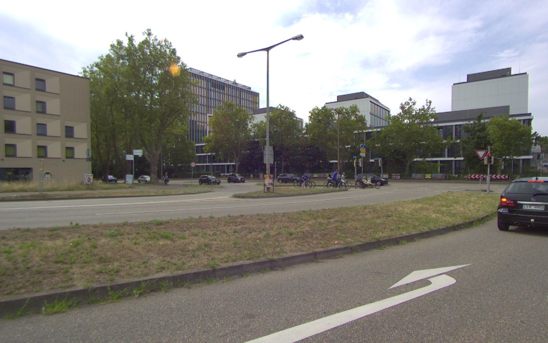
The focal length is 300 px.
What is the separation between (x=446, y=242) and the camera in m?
7.26

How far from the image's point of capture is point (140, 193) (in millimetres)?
20116

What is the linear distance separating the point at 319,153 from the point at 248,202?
145 ft

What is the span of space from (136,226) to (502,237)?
9.08 m

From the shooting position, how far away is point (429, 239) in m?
7.55

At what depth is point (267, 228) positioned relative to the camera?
280 inches

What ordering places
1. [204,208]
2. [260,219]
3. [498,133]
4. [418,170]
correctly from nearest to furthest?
[260,219] → [204,208] → [498,133] → [418,170]

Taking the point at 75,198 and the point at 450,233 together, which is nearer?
the point at 450,233

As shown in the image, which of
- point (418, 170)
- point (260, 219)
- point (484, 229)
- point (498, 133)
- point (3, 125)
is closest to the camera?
point (260, 219)

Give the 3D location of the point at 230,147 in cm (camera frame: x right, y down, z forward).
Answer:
(-1040, -533, 7108)

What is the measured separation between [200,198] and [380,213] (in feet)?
33.9

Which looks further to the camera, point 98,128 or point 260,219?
point 98,128

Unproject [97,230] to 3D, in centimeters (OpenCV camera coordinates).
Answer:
(-348, 112, 586)

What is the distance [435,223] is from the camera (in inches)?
354

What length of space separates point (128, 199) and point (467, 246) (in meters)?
15.6

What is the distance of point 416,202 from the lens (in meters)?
13.1

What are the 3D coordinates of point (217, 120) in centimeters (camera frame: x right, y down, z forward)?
(-1199, -1049, 6392)

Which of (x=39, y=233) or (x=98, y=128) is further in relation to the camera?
(x=98, y=128)

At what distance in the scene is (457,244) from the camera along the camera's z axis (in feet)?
23.1

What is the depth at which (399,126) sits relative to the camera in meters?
47.1

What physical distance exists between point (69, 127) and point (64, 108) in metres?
4.20

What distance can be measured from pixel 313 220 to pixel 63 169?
44.0 meters

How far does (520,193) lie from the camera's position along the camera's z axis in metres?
8.64
